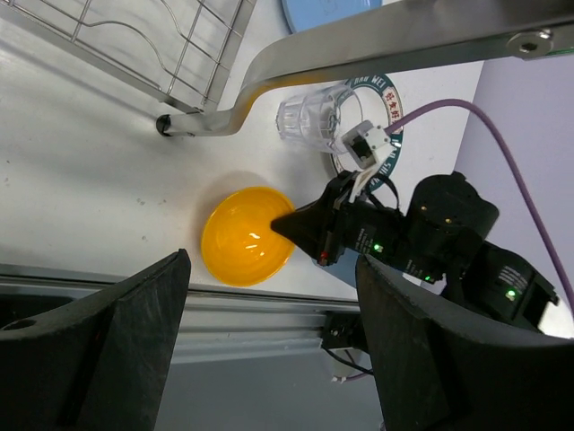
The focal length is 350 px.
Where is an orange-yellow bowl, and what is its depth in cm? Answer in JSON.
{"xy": [244, 251], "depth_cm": 45.2}
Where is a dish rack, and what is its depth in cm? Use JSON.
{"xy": [172, 48], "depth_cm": 36.9}
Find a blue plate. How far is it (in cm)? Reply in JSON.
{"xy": [303, 13], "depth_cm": 46.7}
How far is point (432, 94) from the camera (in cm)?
72.8
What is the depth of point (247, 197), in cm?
42.9
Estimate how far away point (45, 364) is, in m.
0.062
